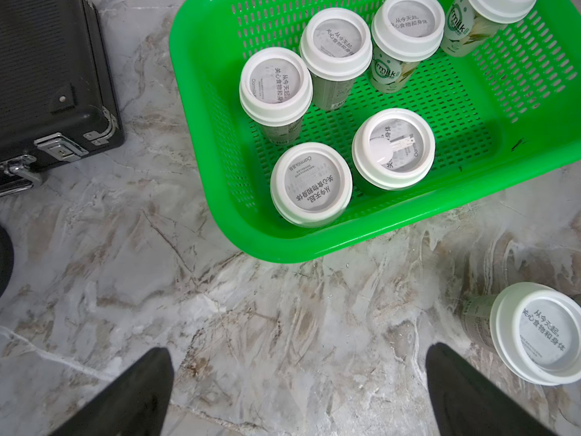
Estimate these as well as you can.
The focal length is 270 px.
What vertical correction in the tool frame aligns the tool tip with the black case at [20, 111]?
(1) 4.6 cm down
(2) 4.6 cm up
(2) 4.6 cm up
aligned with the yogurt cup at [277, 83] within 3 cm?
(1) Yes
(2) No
(2) No
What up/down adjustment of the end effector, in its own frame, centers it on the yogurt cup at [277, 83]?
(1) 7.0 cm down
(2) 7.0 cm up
(2) 7.0 cm up
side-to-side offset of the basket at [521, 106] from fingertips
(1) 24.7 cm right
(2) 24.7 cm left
(1) 24.7 cm right
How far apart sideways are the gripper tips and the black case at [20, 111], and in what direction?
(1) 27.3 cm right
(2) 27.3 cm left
(2) 27.3 cm left
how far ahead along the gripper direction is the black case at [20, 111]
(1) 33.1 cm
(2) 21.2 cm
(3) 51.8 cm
(2) 21.2 cm
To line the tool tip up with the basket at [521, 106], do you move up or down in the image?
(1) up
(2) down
(1) up
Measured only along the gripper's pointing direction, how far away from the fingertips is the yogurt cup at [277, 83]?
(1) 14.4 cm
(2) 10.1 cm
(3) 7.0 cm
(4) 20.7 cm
(4) 20.7 cm
